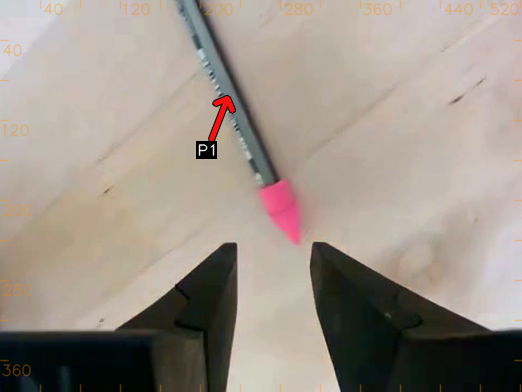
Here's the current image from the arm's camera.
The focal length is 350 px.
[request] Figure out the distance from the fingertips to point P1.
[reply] 0.061 m
